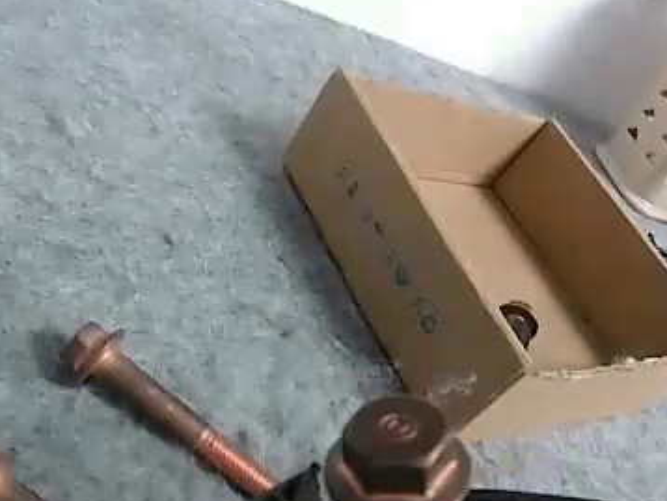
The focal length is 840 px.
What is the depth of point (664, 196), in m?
0.60
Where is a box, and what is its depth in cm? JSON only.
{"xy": [392, 272], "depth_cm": 31.8}
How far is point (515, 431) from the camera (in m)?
0.33
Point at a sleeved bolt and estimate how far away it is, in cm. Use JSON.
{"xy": [399, 477], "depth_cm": 10.9}
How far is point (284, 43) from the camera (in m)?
0.44
